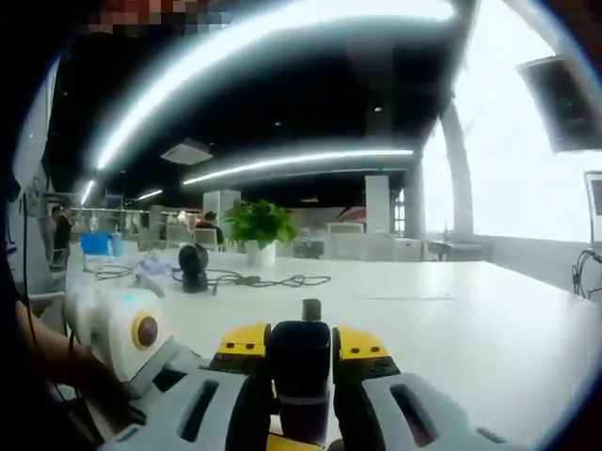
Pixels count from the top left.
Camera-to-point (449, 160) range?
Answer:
221 centimetres from the camera.
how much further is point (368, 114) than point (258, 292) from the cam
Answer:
205 centimetres.
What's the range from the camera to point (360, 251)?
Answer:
The camera is 143 centimetres from point (360, 251).
